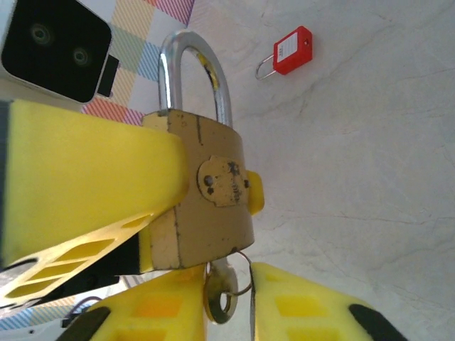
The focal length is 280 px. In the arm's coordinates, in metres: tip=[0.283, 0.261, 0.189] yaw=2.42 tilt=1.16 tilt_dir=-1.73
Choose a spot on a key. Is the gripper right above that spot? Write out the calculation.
Key: at (226, 295)
Spot straight below the gripper: (228, 276)
Error right in the picture ≈ -0.001 m
Error up in the picture ≈ -0.006 m
Picture right, in the arm's axes = (cos(yaw), sin(yaw)) = (cos(2.42), sin(2.42)) = (-0.751, 0.661)
Picture up, in the arm's axes = (-sin(yaw), cos(yaw)) = (-0.661, -0.751)
Move = error right × picture right + error up × picture up = -0.001 × (-0.751, 0.661) + (-0.006) × (-0.661, -0.751) = (0.005, 0.004) m
Target = tip + move = (0.283, 0.261) + (0.005, 0.004) = (0.288, 0.265) m
Length of the move = √(0.005² + 0.004²) = 0.006 m
Lined up (within 0.02 m)? 0.006 < 0.02, so yes
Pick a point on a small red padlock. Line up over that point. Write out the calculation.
Small red padlock: at (291, 51)
Spot straight below the gripper: (228, 276)
Error right in the picture ≈ -0.061 m (as if seen from straight overhead; perspective puts the point's pixel right of the landing spot)
Error up in the picture ≈ 0.258 m
Picture right, in the arm's axes = (cos(yaw), sin(yaw)) = (cos(2.42), sin(2.42)) = (-0.751, 0.661)
Picture up, in the arm's axes = (-sin(yaw), cos(yaw)) = (-0.661, -0.751)
Move = error right × picture right + error up × picture up = -0.061 × (-0.751, 0.661) + 0.258 × (-0.661, -0.751) = (-0.125, -0.234) m
Target = tip + move = (0.283, 0.261) + (-0.125, -0.234) = (0.158, 0.027) m
Length of the move = √((-0.125)² + (-0.234)²) = 0.265 m
Lined up already (within 0.02 m)? 0.265 ≥ 0.02, so no
